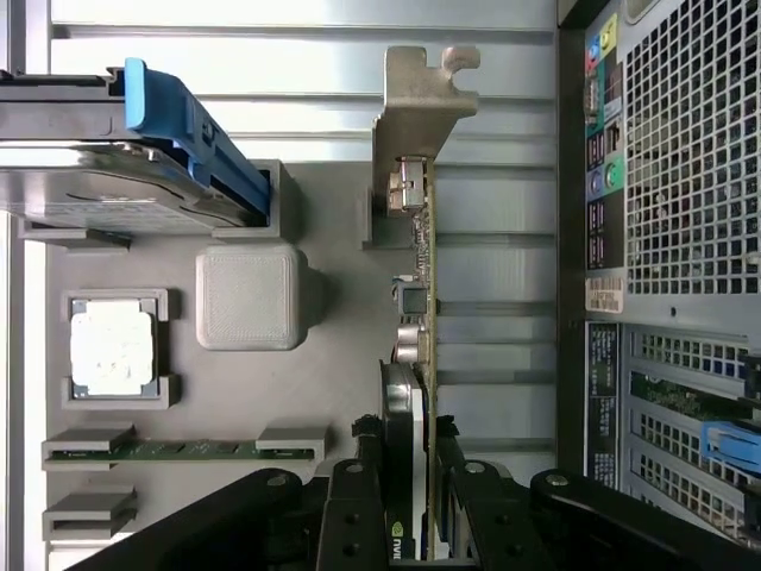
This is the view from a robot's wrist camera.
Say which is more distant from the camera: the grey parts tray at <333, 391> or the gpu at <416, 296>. the grey parts tray
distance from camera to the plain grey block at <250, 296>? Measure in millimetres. approximately 124 millimetres
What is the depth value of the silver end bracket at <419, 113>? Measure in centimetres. approximately 12 centimetres
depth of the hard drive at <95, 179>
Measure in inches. approximately 5 inches
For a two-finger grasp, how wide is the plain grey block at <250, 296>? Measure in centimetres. approximately 3 centimetres
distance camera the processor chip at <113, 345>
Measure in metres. approximately 0.25 metres
